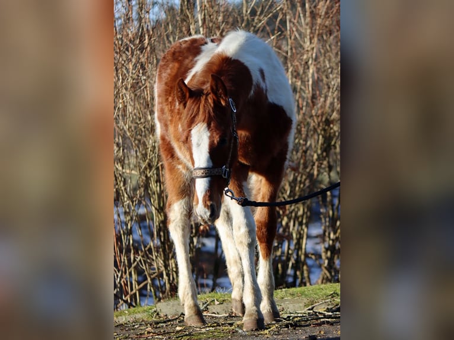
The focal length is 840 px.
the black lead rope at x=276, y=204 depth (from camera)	9.7 feet
